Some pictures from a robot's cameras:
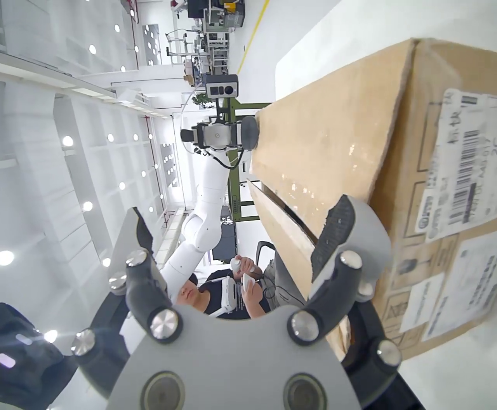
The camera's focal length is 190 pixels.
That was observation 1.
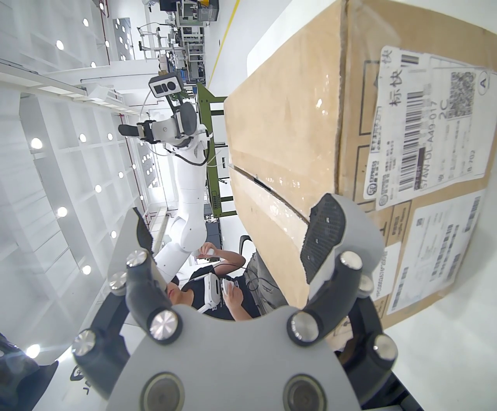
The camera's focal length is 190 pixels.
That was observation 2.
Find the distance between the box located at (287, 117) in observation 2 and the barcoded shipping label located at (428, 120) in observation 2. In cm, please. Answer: approx. 8 centimeters
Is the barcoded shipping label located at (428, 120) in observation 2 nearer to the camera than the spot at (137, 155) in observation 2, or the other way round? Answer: the barcoded shipping label located at (428, 120) in observation 2
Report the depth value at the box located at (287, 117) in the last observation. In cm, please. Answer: approx. 14 centimeters
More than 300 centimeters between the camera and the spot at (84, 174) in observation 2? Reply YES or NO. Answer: YES
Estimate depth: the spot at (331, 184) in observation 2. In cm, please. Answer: approx. 10 centimeters
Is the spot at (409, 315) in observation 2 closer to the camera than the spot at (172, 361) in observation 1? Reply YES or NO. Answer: NO
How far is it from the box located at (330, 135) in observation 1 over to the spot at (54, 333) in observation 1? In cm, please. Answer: approx. 525 centimeters
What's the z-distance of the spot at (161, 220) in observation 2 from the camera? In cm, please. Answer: approx. 672 centimeters
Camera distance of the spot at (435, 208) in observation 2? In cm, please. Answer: approx. 12 centimeters
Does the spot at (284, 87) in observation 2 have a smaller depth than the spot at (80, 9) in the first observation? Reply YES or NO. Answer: YES
